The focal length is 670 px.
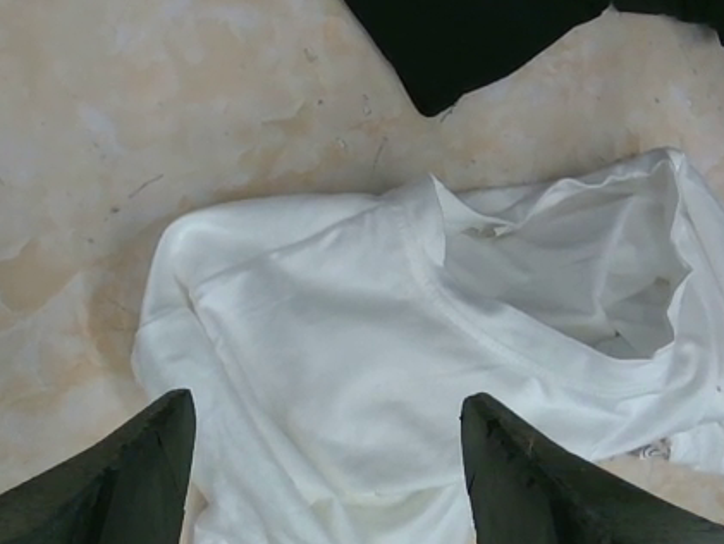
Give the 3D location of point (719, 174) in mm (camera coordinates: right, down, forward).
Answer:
(232, -62, 453)

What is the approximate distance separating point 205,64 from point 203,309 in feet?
0.420

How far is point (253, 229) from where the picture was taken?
292 mm

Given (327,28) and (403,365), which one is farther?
(327,28)

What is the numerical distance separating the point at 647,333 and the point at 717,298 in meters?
0.049

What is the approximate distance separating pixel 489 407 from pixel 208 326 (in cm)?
17.0

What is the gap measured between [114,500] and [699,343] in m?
0.305

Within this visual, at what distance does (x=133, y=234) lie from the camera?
12.30 inches

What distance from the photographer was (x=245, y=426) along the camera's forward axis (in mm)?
268

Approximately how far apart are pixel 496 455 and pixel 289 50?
278 mm

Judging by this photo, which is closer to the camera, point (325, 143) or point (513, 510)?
point (513, 510)

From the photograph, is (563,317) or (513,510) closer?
(513,510)

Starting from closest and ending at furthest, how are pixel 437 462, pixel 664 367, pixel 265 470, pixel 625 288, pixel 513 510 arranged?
pixel 513 510, pixel 265 470, pixel 437 462, pixel 664 367, pixel 625 288

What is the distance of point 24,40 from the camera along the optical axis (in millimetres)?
302

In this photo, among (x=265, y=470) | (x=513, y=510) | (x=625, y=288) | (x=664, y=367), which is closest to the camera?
(x=513, y=510)

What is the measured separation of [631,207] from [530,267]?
0.196ft

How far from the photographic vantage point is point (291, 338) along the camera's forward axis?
0.286m

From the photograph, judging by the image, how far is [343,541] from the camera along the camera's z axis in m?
0.275

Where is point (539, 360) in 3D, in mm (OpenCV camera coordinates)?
(80, 40, 306)

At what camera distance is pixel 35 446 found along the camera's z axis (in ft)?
0.947

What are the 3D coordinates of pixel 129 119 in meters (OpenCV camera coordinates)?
(-0.110, -0.071, 0.317)

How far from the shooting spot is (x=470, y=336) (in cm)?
30.5

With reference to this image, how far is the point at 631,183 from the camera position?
0.361 m
